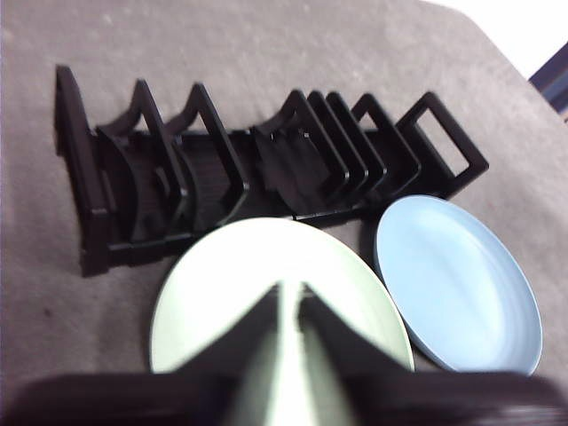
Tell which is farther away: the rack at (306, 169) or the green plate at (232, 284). Of the rack at (306, 169) and the green plate at (232, 284), the one sitting further away is the rack.
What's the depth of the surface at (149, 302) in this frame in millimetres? Judging by eye, the surface at (149, 302) is 286 millimeters from the camera.
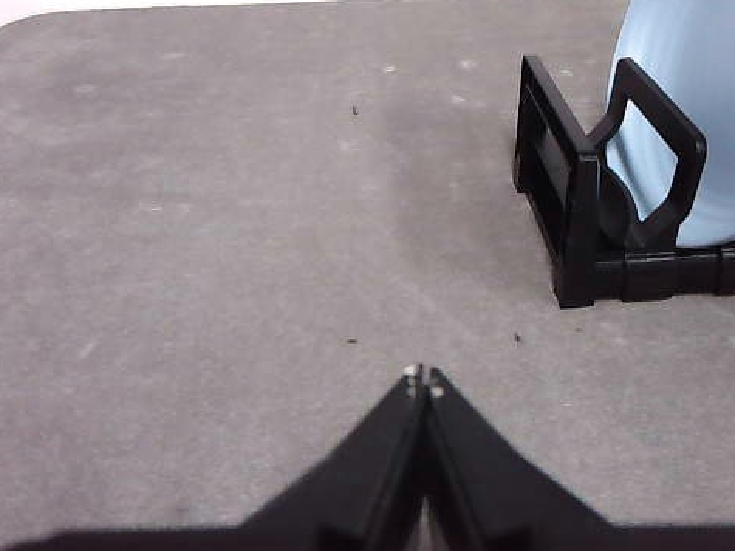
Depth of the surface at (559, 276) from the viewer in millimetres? The camera's distance to the surface at (559, 276) comes out to 317 millimeters.
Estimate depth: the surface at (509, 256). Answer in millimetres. The surface at (509, 256) is at a depth of 350 millimeters.
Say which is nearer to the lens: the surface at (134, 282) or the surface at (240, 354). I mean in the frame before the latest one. For the surface at (134, 282) versus the surface at (240, 354), closer to the camera is the surface at (240, 354).
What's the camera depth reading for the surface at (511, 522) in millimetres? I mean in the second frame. Judging by eye, the surface at (511, 522) is 78 millimeters from the camera.
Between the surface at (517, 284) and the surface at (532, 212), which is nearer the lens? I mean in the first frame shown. Measured from the camera, the closer of the surface at (532, 212) and the surface at (517, 284) is the surface at (517, 284).
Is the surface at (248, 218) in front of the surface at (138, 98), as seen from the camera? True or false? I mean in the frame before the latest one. false
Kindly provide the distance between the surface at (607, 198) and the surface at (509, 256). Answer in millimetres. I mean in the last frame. The real-world distance between the surface at (607, 198) and the surface at (509, 256) is approximately 59 millimeters.
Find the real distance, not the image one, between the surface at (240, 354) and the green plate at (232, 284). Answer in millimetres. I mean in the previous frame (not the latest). The surface at (240, 354) and the green plate at (232, 284) sit about 238 millimeters from each other.
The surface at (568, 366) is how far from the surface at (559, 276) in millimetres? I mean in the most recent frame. Taking depth into account, the surface at (559, 276) and the surface at (568, 366) are 48 millimeters apart.
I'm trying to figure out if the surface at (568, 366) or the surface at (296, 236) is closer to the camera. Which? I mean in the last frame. In the comparison between the surface at (568, 366) and the surface at (296, 236), the closer to the camera is the surface at (568, 366).
